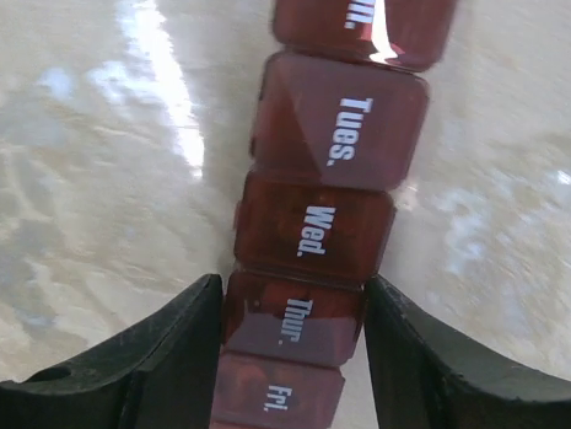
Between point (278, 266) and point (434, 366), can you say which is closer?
point (434, 366)

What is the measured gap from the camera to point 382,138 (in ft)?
0.366

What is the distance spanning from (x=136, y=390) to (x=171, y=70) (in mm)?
92

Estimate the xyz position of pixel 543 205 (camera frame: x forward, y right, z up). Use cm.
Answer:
(14.5, 7.9, 0.3)

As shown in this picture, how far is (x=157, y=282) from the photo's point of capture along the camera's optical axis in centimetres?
15.9

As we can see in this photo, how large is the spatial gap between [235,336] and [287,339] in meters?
0.015

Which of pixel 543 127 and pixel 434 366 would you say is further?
pixel 543 127

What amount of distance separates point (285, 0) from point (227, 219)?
0.068 m

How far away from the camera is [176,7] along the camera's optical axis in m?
0.128

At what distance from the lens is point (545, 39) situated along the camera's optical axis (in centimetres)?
12.7

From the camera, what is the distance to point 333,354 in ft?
0.456

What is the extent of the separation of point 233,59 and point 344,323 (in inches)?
3.10

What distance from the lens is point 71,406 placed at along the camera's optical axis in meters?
0.048

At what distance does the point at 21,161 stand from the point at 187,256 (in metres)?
0.056

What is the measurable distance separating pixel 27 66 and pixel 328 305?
10.6cm

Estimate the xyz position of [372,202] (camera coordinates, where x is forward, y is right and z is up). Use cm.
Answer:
(12.0, 2.2, 0.3)

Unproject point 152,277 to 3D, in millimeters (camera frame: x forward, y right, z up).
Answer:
(158, -43, -21)

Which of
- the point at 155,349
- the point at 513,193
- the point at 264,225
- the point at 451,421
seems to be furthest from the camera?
the point at 513,193

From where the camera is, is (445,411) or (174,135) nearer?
(445,411)

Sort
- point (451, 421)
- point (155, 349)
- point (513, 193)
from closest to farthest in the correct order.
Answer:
1. point (451, 421)
2. point (155, 349)
3. point (513, 193)

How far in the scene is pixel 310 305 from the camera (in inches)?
5.22

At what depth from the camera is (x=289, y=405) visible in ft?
0.480

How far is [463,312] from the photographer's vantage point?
160 millimetres
